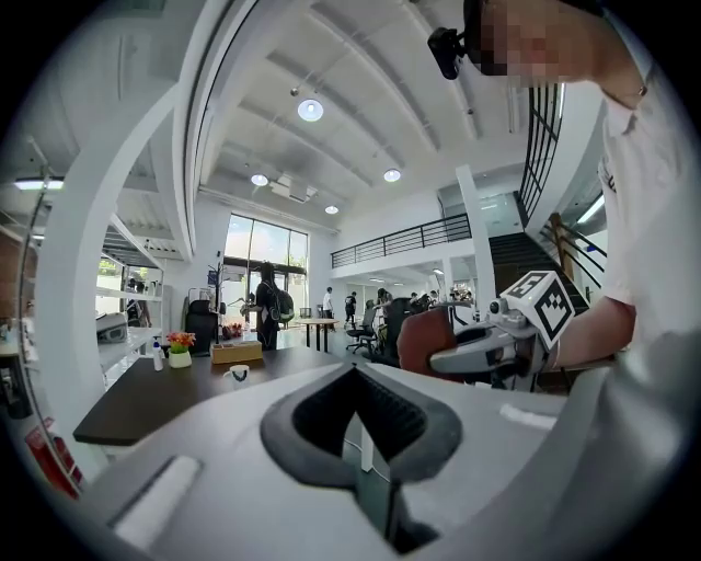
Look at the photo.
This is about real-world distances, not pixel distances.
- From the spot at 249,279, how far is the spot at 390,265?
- Somewhere around 5.46 meters.
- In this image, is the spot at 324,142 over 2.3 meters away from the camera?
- Yes
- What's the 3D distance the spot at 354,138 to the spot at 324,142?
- Roughly 0.97 meters in a straight line.
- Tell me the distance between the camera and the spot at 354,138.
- That's 4.32 meters.
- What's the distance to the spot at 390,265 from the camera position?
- Depth: 5.95 meters.
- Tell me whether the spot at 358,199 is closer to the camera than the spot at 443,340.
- No
